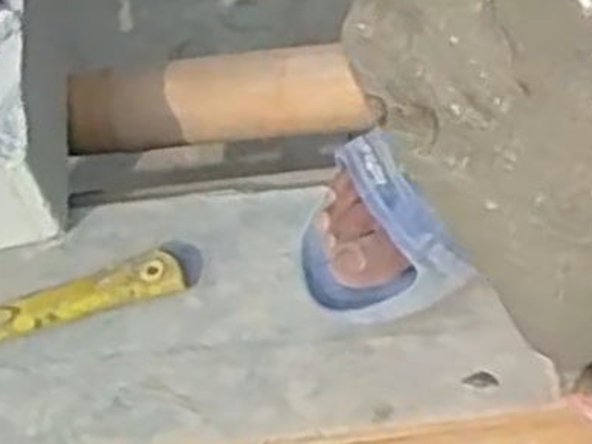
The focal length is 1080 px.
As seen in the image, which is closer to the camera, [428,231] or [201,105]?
[428,231]

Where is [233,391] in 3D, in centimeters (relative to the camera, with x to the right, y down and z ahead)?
(-3.5, 9.6, 62.7)

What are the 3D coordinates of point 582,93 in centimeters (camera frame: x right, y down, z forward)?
(9.3, -4.2, 34.3)

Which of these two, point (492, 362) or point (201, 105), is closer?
point (492, 362)

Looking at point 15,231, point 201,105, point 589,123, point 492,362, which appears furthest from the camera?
point 201,105

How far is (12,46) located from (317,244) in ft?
0.719

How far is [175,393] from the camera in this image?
627mm

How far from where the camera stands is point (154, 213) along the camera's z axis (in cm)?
70.5

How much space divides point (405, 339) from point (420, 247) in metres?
0.056

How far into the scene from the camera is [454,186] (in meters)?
0.371

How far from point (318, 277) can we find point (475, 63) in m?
0.307

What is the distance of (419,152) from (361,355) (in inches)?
10.69

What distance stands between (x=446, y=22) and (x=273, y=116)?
41.5cm

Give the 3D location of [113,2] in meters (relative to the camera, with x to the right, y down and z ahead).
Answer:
(-0.474, -0.574, 2.807)

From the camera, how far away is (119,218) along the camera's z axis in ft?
2.320

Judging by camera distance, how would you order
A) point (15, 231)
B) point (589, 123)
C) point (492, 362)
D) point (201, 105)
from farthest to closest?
point (201, 105)
point (15, 231)
point (492, 362)
point (589, 123)

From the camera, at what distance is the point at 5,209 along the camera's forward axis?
65.9cm

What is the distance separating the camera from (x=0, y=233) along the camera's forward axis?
0.676 metres

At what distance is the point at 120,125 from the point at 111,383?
0.673ft

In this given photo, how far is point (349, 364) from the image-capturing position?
62.5 cm

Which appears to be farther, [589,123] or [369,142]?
[369,142]

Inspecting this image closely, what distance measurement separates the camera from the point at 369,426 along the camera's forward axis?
604mm

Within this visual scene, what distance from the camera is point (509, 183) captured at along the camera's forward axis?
36.2cm
